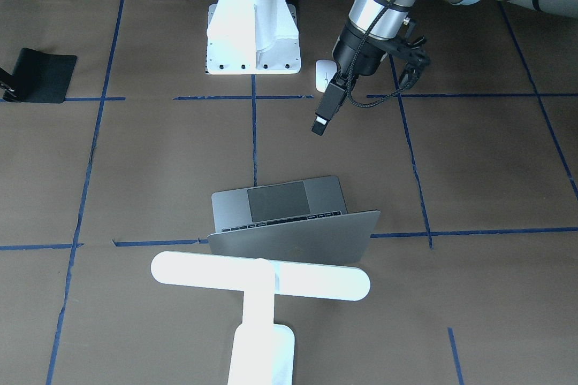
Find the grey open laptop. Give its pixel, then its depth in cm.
(311, 223), 64.1 cm
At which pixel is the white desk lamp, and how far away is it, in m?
(263, 354), 0.417 m
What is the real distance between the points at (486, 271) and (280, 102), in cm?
64.8
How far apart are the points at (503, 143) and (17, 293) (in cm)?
120.4
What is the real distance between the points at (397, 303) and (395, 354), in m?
0.102
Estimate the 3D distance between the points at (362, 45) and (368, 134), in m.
0.466
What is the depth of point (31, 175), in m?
0.876
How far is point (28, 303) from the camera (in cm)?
75.8
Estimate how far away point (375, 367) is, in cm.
73.8
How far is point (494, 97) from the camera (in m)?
1.031
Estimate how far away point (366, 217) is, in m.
0.655
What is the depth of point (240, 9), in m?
0.923
